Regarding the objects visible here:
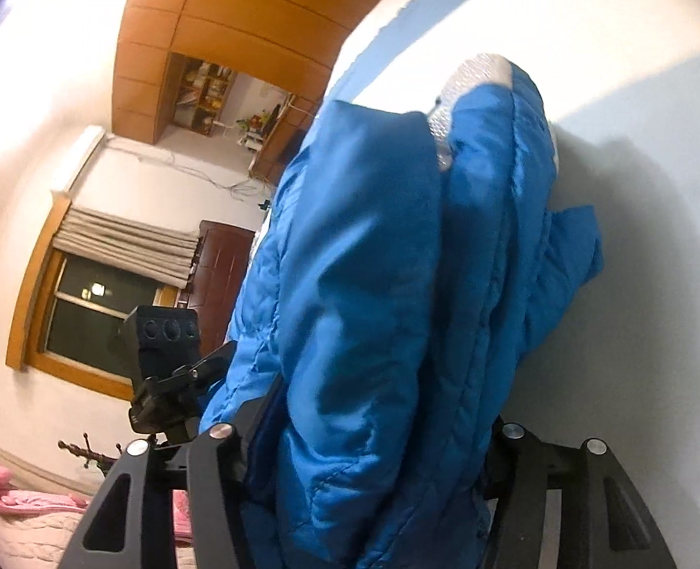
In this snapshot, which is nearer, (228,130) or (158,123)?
(158,123)

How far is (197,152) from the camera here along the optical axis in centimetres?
263.7

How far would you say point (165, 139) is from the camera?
8.035 ft

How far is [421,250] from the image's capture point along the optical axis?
0.07m

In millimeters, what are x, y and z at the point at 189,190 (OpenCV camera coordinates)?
(-1570, -918, 2548)

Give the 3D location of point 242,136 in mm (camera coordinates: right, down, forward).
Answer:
(-1146, -1555, 2770)

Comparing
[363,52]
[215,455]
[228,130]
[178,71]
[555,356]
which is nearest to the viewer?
[215,455]

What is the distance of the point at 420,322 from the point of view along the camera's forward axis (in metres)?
0.07

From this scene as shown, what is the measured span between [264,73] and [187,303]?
1.96m

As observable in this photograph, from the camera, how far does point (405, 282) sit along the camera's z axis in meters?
0.07

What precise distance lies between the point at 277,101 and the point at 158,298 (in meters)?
2.15

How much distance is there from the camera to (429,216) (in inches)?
2.82

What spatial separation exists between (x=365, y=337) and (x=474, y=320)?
0.094 feet

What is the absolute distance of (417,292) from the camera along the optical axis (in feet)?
0.24

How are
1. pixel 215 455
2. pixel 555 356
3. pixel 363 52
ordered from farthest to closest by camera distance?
pixel 363 52 > pixel 555 356 > pixel 215 455

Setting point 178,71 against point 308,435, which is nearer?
point 308,435

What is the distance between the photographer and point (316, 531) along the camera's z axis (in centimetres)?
6.5

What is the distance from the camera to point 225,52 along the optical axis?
158.4 centimetres

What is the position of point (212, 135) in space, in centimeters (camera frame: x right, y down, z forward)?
(-149.6, -160.3, 274.4)

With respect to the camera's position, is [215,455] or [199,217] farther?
[199,217]

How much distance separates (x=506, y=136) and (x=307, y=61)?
2298 mm

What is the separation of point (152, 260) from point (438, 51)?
262.2cm

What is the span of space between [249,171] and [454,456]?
3.23 meters
